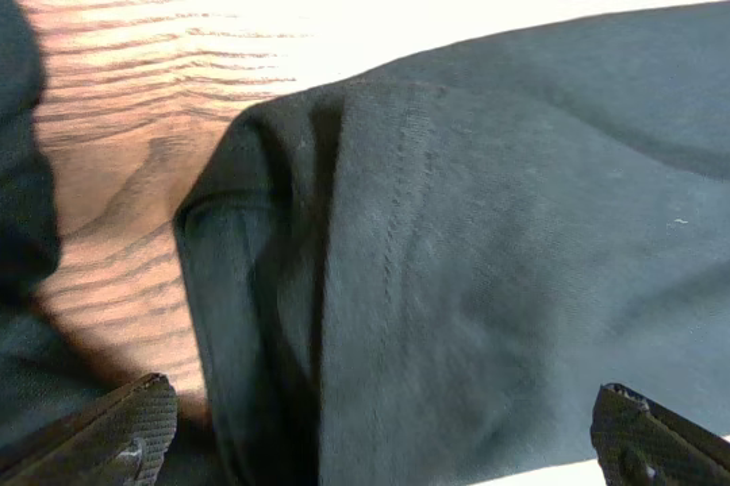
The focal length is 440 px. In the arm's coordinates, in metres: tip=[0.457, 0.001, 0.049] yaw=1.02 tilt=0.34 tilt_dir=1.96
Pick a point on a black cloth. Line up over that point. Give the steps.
Black cloth: pixel (495, 224)
Going straight down, the gripper lands at: (353, 323)
Error right in the image ≈ 0.049 m
Error up in the image ≈ 0.030 m
Image right, in the arm's axes = (cos(yaw), sin(yaw)) = (cos(1.02), sin(1.02)) = (0.523, 0.852)
Image up, in the arm's axes = (-sin(yaw), cos(yaw)) = (-0.852, 0.523)
Move = error right × image right + error up × image up = 0.049 × (0.523, 0.852) + 0.030 × (-0.852, 0.523) = (0.000, 0.057) m
Goal = tip + move = (0.457, 0.001) + (0.000, 0.057) = (0.457, 0.058) m
Length of the move = √(0.000² + 0.057²) = 0.057 m
Lined up before moving (within 0.02 m)? 0.057 ≥ 0.02, so no
